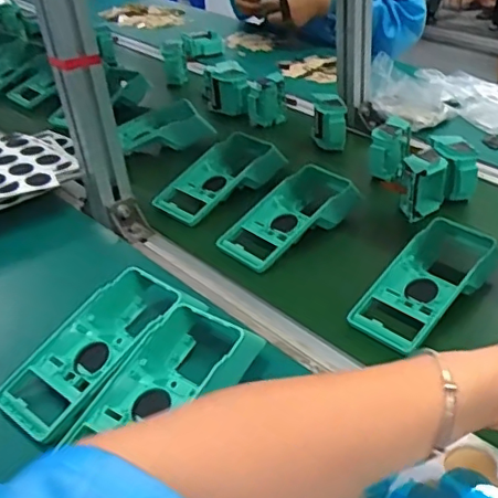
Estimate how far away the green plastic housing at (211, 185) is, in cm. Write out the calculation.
Endpoints: (162, 211), (272, 144)
Physical size ≈ 18.0 cm
Size in pixels = sqrt((272 - 162)^2 + (211 - 144)^2) = 129 px
Focal length ≈ 610 px
Depth = focal length * physical size / size in pixels = 610 * 18.0 / 129 = 85.1 cm
